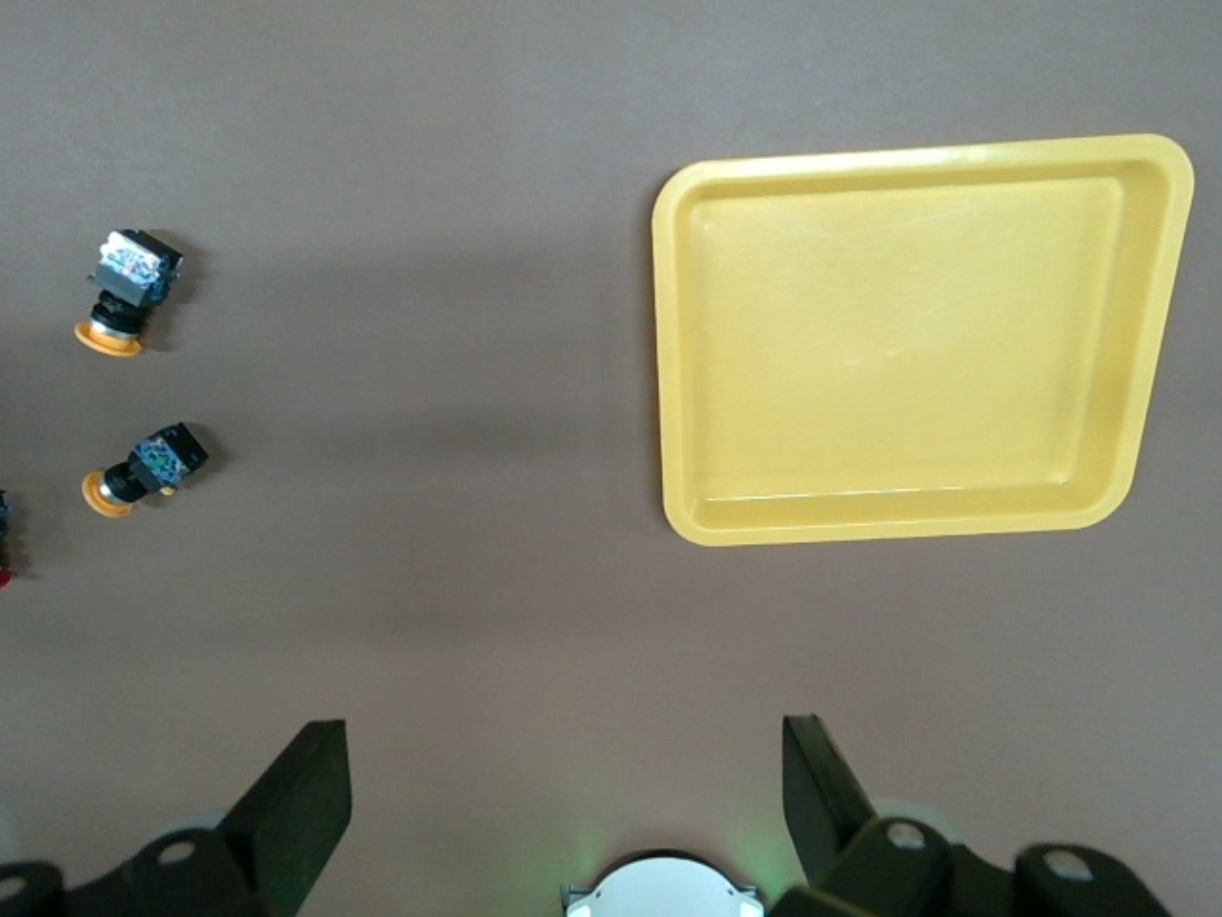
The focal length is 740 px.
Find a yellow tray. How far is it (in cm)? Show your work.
Pixel: (909, 339)
Edge pixels: (658, 354), (1162, 328)
Size in pixels = sqrt((1162 - 658)^2 + (354 - 328)^2) = 505 px
True size ≈ 33.1 cm
Distance from the camera = focal length * true size / size in pixels = 740 * 33.1 / 505 = 48.5 cm
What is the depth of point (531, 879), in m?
0.71
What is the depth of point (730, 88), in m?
0.46
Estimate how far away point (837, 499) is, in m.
0.55
